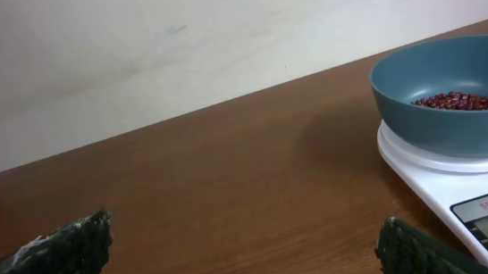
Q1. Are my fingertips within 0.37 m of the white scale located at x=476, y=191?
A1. yes

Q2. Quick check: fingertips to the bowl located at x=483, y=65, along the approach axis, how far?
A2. The bowl is 0.255 m ahead.

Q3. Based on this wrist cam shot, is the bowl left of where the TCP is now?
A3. no

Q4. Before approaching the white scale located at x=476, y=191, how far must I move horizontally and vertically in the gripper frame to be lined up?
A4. You'd move 0.200 m right and 0.088 m down.

